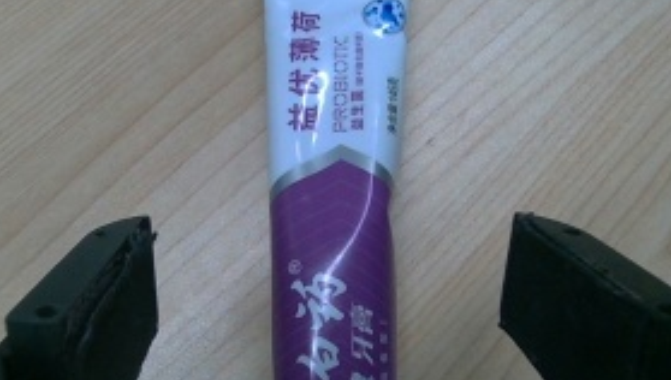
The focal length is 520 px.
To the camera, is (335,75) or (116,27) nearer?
(335,75)

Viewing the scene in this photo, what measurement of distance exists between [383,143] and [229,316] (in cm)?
6.5

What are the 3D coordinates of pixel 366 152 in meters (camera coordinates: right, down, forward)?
(0.008, -0.009, 0.137)

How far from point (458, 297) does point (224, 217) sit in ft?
0.229

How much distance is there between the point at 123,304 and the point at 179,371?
0.071 meters

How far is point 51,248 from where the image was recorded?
0.495 ft

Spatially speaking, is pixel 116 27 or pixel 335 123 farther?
pixel 116 27

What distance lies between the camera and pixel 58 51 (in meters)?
0.166

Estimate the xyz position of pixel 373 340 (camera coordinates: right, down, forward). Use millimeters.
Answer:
(9, 35, 122)

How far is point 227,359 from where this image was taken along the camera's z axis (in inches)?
5.62

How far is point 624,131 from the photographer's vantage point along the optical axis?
15.5 cm

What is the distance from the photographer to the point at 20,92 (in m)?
0.163

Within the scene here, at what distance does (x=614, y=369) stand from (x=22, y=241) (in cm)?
15.6

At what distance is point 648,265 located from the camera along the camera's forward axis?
147mm

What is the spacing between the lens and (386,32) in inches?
5.90

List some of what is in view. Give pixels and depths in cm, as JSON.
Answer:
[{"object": "tube", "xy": [340, 244], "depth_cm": 12.7}]

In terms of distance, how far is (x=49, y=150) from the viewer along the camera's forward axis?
6.23 inches
